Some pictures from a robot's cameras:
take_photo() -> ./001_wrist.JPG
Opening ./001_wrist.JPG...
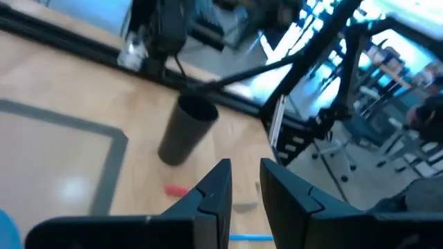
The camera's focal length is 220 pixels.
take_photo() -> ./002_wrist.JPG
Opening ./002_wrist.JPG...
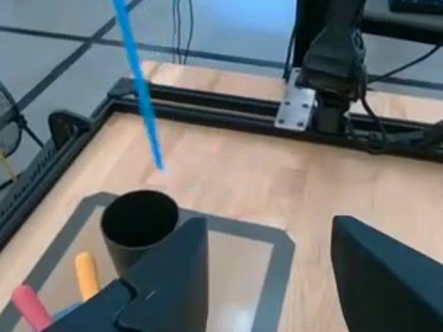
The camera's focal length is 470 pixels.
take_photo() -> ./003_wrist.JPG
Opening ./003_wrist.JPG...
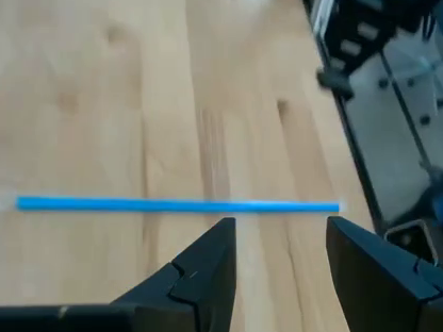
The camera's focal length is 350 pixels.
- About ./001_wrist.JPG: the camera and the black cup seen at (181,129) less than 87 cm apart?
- yes
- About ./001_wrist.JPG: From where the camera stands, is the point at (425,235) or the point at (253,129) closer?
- The closer one is the point at (425,235).
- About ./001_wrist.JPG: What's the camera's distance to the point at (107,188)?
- Maybe 33.9 cm.
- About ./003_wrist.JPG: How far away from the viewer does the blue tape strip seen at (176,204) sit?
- 25.6 cm or so.
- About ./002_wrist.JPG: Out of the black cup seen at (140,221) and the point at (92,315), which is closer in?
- The point at (92,315), it seems.
